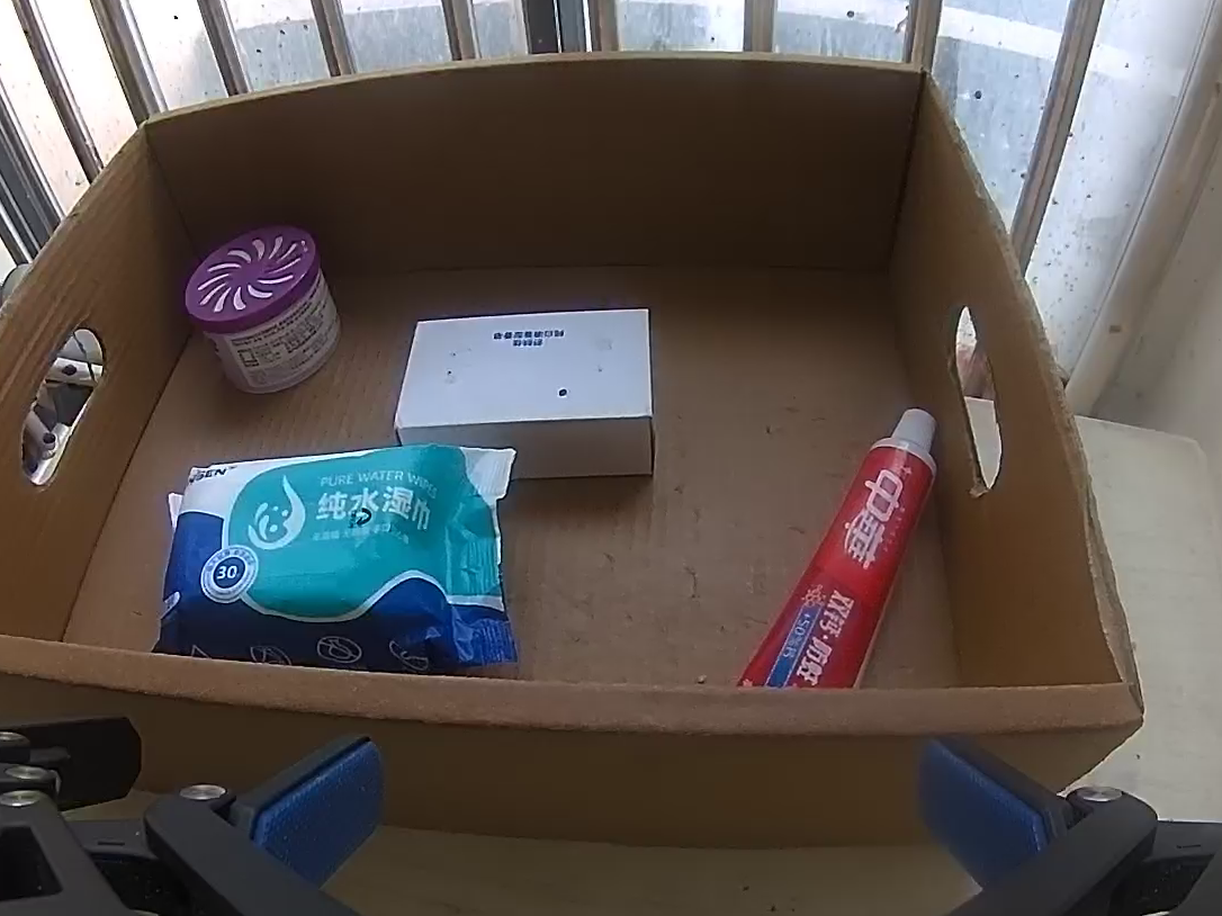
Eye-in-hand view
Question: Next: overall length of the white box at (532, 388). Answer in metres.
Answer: It comes to about 0.092 m.

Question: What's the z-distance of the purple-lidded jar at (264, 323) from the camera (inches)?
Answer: About 12.5 in.

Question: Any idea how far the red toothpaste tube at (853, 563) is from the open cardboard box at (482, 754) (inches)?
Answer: I'd say 5.6 in.

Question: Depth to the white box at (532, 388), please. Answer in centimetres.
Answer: Somewhere near 29.5 cm.

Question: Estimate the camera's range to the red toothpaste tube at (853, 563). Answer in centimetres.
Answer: I'd estimate 26.7 cm.

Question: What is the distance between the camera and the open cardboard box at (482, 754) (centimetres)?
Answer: I'd estimate 17.6 cm.

